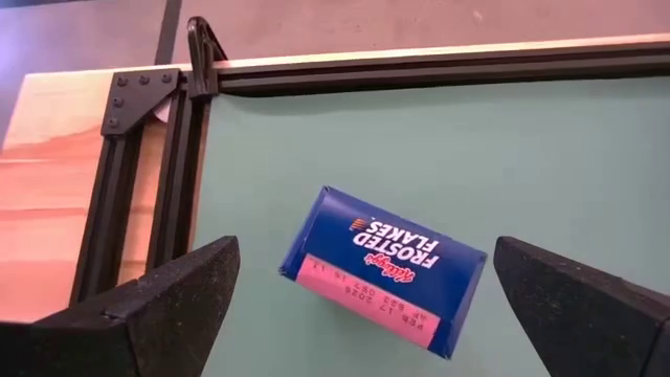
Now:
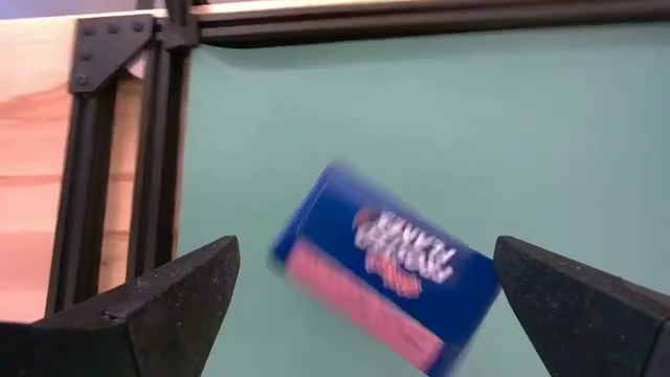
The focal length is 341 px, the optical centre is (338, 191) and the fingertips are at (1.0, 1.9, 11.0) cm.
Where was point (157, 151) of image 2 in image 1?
[176, 185]
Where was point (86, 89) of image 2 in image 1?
[116, 131]
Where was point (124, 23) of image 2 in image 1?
[154, 76]
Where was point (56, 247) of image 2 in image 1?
[77, 274]
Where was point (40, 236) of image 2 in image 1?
[64, 264]
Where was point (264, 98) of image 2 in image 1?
[275, 140]
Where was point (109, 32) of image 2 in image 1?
[140, 83]
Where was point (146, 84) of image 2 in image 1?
[169, 127]
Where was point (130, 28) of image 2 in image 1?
[159, 80]
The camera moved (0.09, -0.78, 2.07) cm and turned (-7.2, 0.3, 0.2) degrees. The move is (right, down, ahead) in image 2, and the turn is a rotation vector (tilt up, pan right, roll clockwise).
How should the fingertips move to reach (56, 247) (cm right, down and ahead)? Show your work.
In image 1: (77, 274)
Lens distortion: small
Without the rotation = (77, 274) rotated by (7.2, -0.3, -0.2) degrees = (80, 231)
Shift in x = 80 - 56 = 24 px
Pixels from centre = 80 - 338 = -258 px
Depth = (focal length * move right - pixels from centre * move ahead) / shift = (341 * 0.09 - (-258) * 2.07) / 24 = (30.69 - (-534.06)) / 24 = 564.75 / 24 = 23.5 cm
Right of the camera ~ -19.8 cm
Down from the camera ~ 3.9 cm
Offset = (right, down, depth) - fingertips = (-19.8, 3.9, 23.5) - (1.0, 1.9, 11.0) = (-20.8, 2.0, 12.5) cm
Would the fingertips close on that exact spot? no
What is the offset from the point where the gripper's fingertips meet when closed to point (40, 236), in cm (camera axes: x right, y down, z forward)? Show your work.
In image 1: (64, 264)
Lens distortion: small
Without the rotation = (64, 264) rotated by (7.2, -0.3, -0.2) degrees = (66, 221)
Shift in x = 66 - 40 = 26 px
Pixels from centre = 66 - 338 = -272 px
Depth = (focal length * move right - pixels from centre * move ahead) / shift = (341 * 0.09 - (-272) * 2.07) / 26 = (30.69 - (-563.04)) / 26 = 593.73 / 26 = 22.8 cm
Right of the camera ~ -20.3 cm
Down from the camera ~ 3.0 cm
Offset = (right, down, depth) - fingertips = (-20.3, 3.0, 22.8) - (1.0, 1.9, 11.0) = (-21.3, 1.1, 11.8) cm
Would the fingertips close on that exact spot? no
